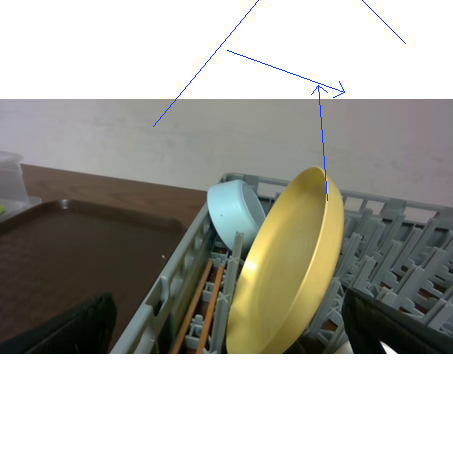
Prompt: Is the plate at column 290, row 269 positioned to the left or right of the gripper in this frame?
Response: Right

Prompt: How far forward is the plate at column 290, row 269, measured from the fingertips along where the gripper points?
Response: 12.5cm

